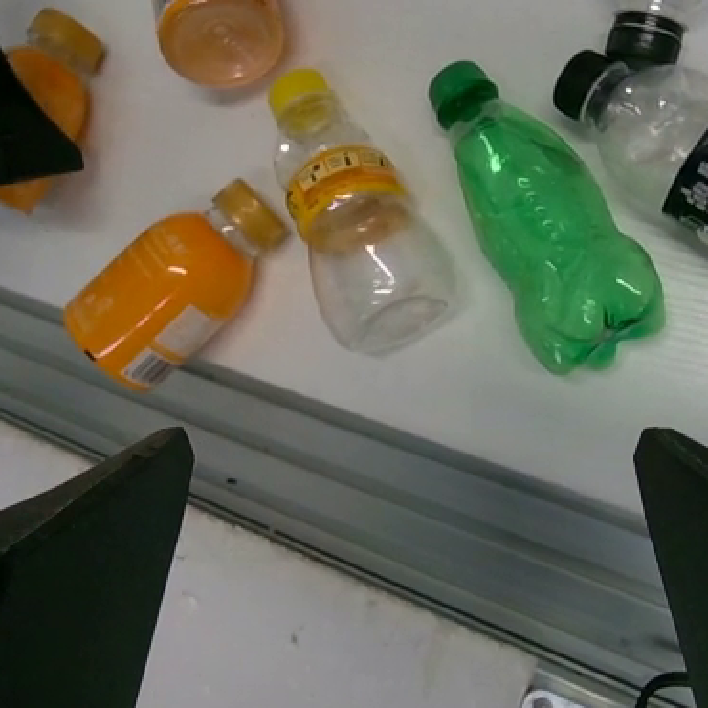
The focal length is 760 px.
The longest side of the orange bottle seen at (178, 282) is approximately twelve centimetres.
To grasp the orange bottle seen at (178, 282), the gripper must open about six centimetres.
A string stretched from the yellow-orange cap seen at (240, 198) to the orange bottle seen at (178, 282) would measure five centimetres.
